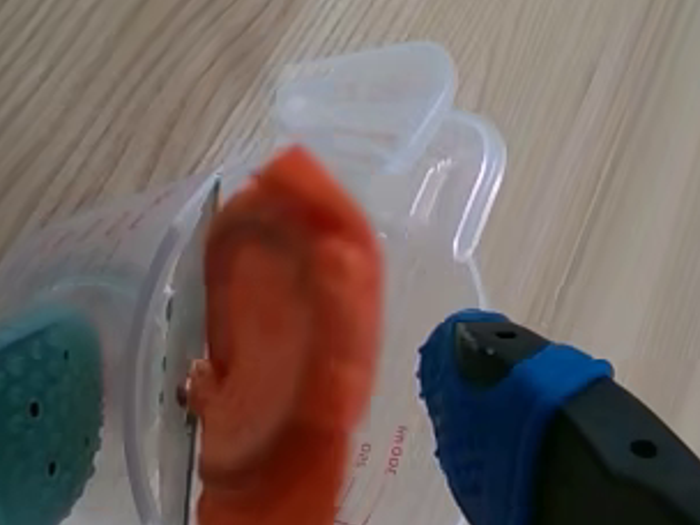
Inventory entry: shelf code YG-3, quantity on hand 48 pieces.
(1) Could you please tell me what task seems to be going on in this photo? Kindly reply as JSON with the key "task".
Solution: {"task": "reaching for or handling a clear plastic measuring container with a gripper"}
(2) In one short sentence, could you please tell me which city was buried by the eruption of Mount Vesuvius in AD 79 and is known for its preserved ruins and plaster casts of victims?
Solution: That city was Pompeii.
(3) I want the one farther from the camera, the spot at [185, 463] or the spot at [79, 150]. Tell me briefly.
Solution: The spot at [79, 150], I'd say.
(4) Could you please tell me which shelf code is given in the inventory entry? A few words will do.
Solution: Shelf code YG-3
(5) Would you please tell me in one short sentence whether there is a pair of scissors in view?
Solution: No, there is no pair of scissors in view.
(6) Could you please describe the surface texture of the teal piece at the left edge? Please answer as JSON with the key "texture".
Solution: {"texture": "bumpy, with a few small dark holes"}
